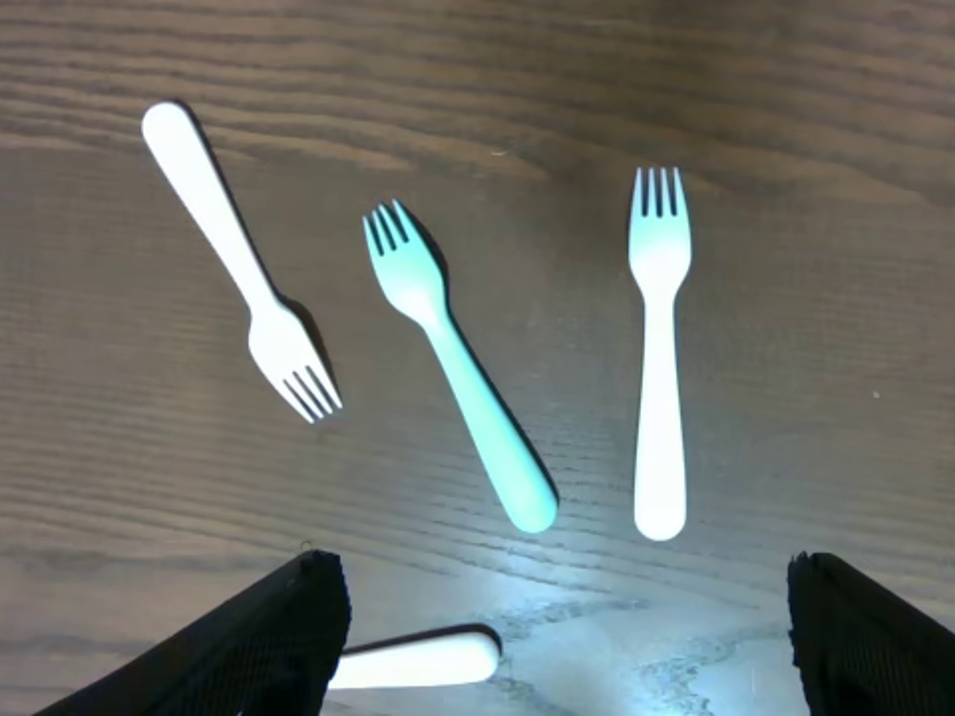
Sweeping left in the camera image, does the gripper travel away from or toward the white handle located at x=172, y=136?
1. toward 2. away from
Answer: 1
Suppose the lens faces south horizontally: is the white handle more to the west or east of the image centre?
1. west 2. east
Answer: 2
